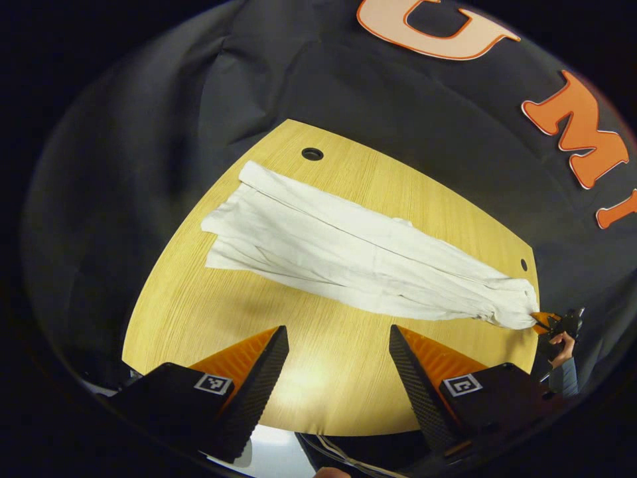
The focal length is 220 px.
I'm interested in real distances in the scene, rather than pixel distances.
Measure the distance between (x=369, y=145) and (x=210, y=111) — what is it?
18.32 inches

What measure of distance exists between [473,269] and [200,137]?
0.828m

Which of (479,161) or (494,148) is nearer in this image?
(494,148)

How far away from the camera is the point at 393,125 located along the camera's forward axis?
450mm

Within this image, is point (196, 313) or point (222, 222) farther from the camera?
point (222, 222)

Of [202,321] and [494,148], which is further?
[494,148]

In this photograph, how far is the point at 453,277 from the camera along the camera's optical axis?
0.407 m

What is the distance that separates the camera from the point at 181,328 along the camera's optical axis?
249 mm

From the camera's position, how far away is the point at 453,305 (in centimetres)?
36.7

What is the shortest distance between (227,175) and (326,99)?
343mm

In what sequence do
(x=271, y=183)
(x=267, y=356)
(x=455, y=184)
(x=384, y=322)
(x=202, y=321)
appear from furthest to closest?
1. (x=455, y=184)
2. (x=271, y=183)
3. (x=384, y=322)
4. (x=202, y=321)
5. (x=267, y=356)

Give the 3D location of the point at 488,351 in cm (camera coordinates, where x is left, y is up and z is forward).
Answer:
(-43.5, -33.9, 33.7)

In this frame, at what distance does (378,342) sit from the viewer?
31.2 centimetres

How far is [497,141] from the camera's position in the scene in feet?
1.043

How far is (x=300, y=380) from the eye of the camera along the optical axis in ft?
0.844

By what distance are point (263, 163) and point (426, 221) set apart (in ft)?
1.394

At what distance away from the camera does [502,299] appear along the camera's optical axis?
0.403m

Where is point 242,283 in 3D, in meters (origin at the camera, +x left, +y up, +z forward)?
(0.121, -0.079, 0.310)

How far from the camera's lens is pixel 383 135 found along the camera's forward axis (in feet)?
1.629

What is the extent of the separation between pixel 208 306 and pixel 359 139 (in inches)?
23.48

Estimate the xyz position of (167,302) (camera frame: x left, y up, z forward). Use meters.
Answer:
(0.249, -0.113, 0.264)

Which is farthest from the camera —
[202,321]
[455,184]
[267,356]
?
[455,184]

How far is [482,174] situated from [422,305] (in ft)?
1.524
